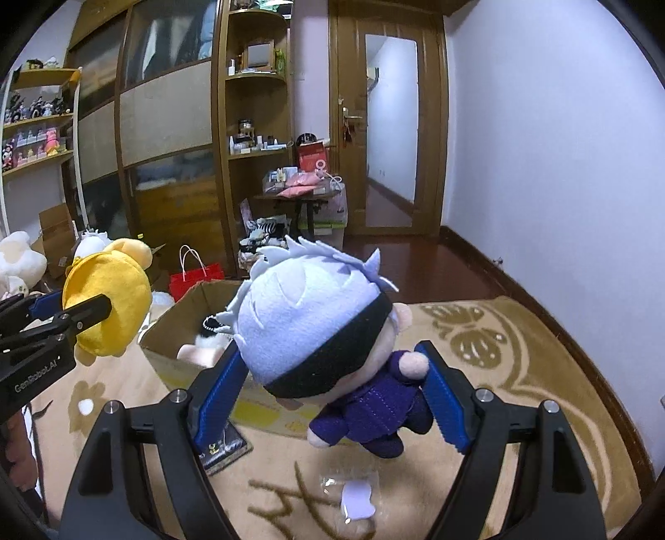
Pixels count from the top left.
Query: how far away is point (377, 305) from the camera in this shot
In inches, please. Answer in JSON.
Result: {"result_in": 3.7}
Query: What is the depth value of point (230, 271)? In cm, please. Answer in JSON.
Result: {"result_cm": 139.8}
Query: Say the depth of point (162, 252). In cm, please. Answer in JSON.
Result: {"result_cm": 115.4}
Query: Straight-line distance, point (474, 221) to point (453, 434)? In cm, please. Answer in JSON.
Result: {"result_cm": 186.0}
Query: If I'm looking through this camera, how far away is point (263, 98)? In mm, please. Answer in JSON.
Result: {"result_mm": 1175}
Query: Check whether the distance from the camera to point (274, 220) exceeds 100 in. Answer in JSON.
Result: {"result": false}
